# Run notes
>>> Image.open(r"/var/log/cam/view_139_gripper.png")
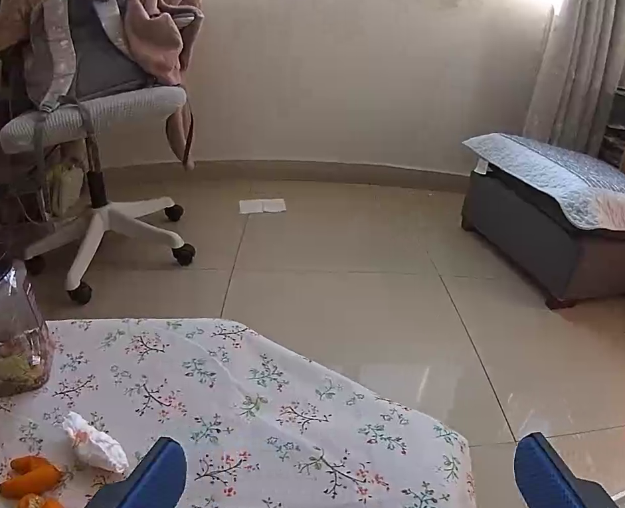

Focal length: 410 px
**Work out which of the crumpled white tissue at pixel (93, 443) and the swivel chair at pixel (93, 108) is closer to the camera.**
Closer: the crumpled white tissue

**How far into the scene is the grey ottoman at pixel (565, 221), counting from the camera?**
37.2 inches.

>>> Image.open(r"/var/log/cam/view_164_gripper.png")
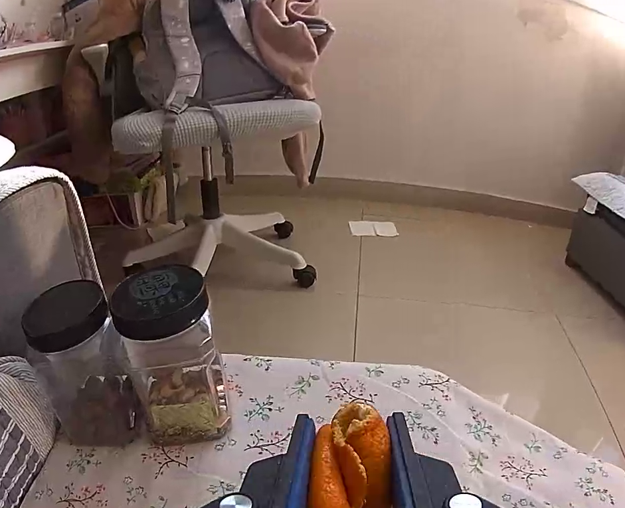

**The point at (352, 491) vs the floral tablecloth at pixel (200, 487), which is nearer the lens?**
The point at (352, 491) is nearer.

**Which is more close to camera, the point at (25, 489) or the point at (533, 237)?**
The point at (25, 489), by the look of it.

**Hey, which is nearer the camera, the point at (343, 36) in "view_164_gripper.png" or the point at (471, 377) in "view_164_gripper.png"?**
The point at (471, 377) in "view_164_gripper.png", I think.

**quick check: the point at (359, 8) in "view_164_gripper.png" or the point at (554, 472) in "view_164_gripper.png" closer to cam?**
The point at (554, 472) in "view_164_gripper.png" is nearer the lens.

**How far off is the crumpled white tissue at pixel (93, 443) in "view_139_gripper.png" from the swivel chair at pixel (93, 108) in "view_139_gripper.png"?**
About 29.3 inches apart.

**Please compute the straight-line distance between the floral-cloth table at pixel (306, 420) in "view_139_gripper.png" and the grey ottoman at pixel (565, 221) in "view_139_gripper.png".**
My estimate is 36.1 inches.

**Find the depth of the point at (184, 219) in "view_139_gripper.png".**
Around 55.1 inches.

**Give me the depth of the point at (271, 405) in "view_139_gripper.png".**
16.3 inches.

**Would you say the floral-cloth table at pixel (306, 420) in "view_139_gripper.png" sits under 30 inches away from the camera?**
Yep

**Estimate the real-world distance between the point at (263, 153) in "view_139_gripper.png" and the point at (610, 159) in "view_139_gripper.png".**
~59.2 inches

